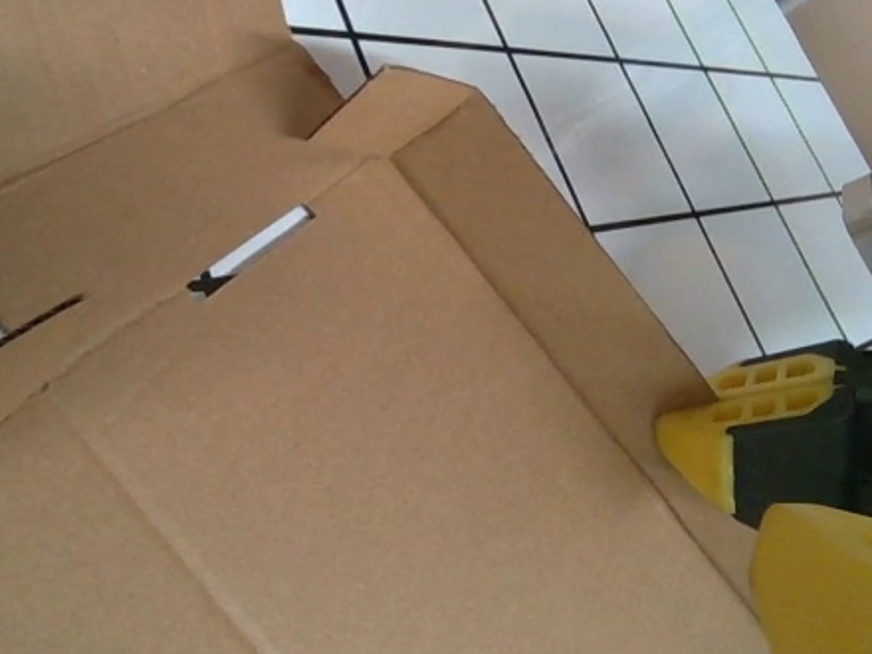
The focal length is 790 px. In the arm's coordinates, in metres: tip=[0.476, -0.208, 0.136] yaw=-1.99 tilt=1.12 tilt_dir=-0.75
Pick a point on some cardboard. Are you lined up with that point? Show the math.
Cardboard: at (351, 488)
Going straight down, the gripper lands at: (71, 637)
Offset right in the image ≈ 0.076 m
Offset up in the image ≈ 0.045 m
Image right, in the arm's axes = (cos(yaw), sin(yaw)) = (cos(-1.99), sin(-1.99)) = (-0.407, -0.913)
Image up, in the arm's axes = (-sin(yaw), cos(yaw)) = (0.913, -0.407)
Move = offset right × image right + offset up × image up = 0.076 × (-0.407, -0.913) + 0.045 × (0.913, -0.407) = (0.010, -0.088) m
Goal = tip + move = (0.476, -0.208) + (0.010, -0.088) = (0.486, -0.296) m
Length of the move = √(0.010² + (-0.088)²) = 0.089 m
Lined up (within 0.02 m)? 0.089 ≥ 0.02, so no
